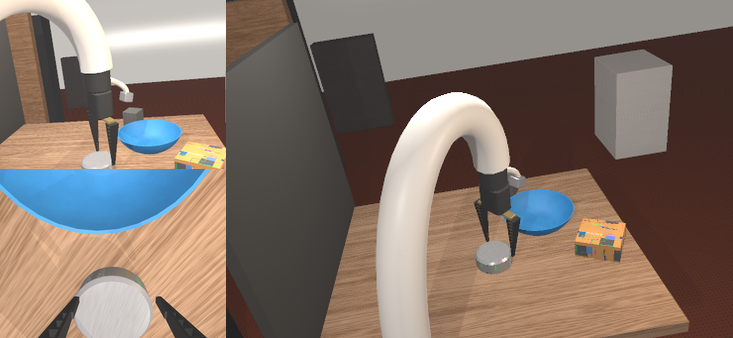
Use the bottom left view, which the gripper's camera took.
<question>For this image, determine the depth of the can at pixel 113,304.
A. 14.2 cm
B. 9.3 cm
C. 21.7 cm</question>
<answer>A. 14.2 cm</answer>
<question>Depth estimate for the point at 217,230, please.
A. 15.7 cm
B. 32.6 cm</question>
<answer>A. 15.7 cm</answer>
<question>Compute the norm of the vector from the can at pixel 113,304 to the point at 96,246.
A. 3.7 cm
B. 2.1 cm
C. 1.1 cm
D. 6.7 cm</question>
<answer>D. 6.7 cm</answer>
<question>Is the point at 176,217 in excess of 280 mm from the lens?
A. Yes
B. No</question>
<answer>B. No</answer>
